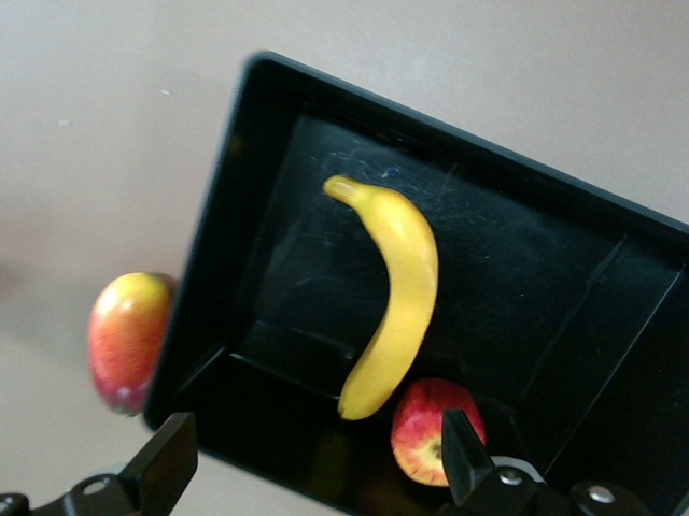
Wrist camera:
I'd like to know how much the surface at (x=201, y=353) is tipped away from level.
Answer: 85°
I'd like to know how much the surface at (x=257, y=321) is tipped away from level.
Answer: 1°
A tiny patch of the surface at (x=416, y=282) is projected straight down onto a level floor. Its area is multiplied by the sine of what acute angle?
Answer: 87°
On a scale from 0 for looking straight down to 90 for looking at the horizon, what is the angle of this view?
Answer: 16°
